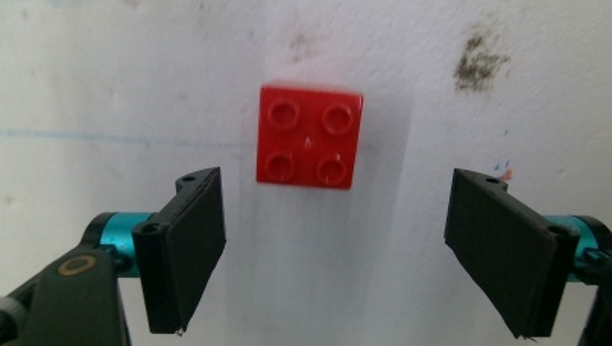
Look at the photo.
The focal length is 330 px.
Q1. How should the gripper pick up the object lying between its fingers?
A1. Centre the open fingers around it and close them gently on two opposite sides before lifting.

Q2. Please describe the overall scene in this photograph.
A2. A red toy brick with four round studs rests on a white surface marked with dark smudges and a faint blue line. Two black gripper fingers with teal parts behind them extend into view from the lower left and lower right.

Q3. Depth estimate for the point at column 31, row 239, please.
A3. Estimated at 0.152 metres.

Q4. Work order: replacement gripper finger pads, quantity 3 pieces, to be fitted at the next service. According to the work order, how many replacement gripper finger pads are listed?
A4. The work order lists 3 pieces.

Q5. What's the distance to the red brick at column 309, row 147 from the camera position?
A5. Its depth is about 0.108 metres.

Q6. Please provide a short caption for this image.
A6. Open gripper approaching a toy brick

